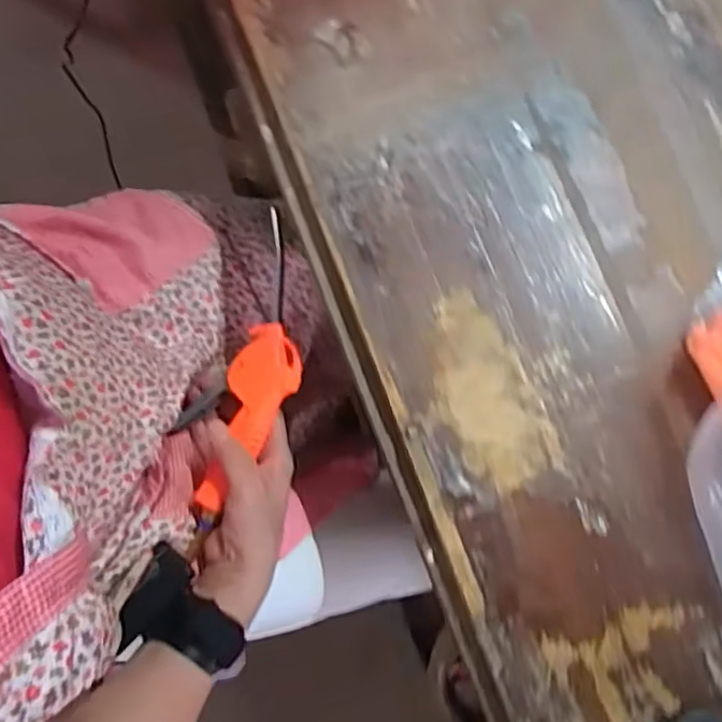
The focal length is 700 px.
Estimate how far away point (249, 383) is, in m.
0.507
